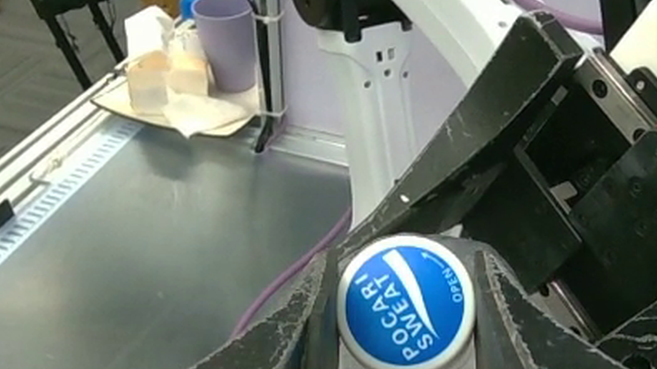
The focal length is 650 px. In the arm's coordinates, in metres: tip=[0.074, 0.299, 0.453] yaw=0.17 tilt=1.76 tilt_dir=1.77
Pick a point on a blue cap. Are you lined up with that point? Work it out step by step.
Blue cap: at (406, 290)
Spot straight below the gripper: (411, 273)
Gap right in the picture ≈ -0.001 m
Gap up in the picture ≈ -0.013 m
Picture right, in the arm's axes = (cos(yaw), sin(yaw)) = (cos(0.17), sin(0.17)) = (0.986, 0.169)
Picture up, in the arm's axes = (-sin(yaw), cos(yaw)) = (-0.169, 0.986)
Move = gap right × picture right + gap up × picture up = -0.001 × (0.986, 0.169) + (-0.013) × (-0.169, 0.986) = (0.001, -0.013) m
New position = tip + move = (0.074, 0.299) + (0.001, -0.013) = (0.075, 0.286) m
Distance to move = √(0.001² + (-0.013)²) = 0.013 m
Lined up (within 0.02 m)? 0.013 < 0.02, so yes
